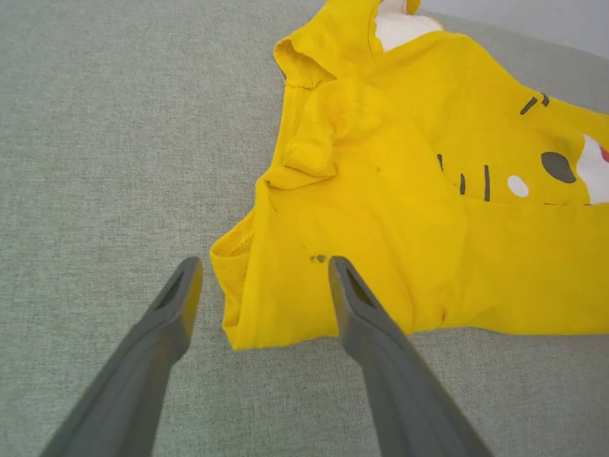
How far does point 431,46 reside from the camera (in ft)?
0.748

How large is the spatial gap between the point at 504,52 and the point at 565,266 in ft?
0.831

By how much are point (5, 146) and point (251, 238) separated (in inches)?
5.68

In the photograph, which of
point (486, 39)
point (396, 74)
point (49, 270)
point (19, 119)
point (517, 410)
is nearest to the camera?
point (49, 270)

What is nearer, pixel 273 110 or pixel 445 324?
pixel 445 324

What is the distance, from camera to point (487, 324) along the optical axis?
182 millimetres

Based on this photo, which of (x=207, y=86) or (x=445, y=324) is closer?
(x=445, y=324)

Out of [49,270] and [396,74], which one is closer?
[49,270]

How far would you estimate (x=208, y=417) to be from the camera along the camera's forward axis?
5.31 inches

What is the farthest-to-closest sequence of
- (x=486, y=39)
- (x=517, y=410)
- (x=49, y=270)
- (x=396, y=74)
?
(x=486, y=39)
(x=396, y=74)
(x=517, y=410)
(x=49, y=270)

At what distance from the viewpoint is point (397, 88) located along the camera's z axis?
0.221 metres

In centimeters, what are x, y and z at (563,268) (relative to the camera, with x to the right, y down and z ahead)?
(16.7, 2.6, 21.2)

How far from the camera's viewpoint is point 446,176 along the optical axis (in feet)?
0.627

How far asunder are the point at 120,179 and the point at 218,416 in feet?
0.415

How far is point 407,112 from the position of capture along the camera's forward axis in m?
0.216

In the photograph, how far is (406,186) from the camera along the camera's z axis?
0.598ft

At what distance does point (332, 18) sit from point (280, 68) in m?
0.053

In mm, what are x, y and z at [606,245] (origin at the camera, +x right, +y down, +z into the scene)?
(213, 12, 230)

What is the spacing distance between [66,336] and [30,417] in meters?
0.033

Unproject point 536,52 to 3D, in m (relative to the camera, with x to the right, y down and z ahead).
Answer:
(0.268, -0.203, 0.367)

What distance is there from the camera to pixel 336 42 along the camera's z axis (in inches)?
8.73

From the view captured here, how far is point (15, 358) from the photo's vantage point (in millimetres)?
120

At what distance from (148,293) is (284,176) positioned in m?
0.089
